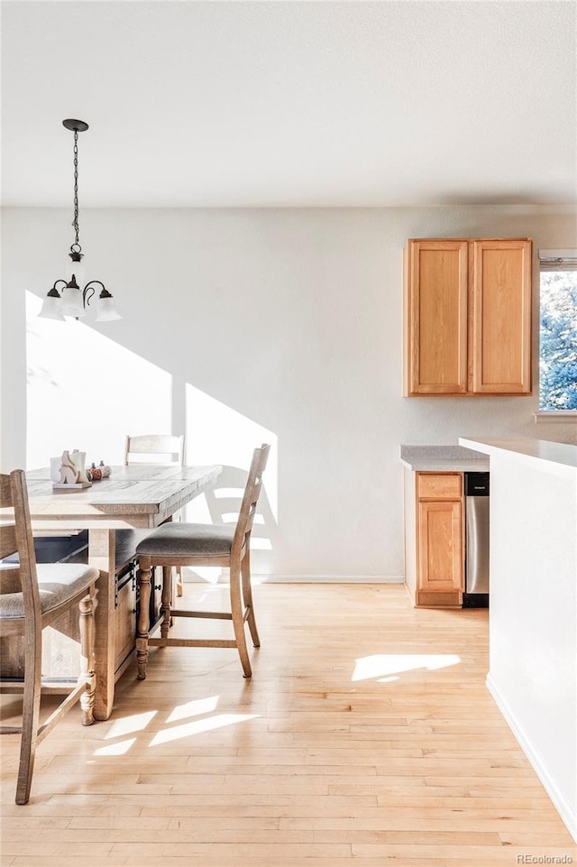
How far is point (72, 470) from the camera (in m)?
2.508
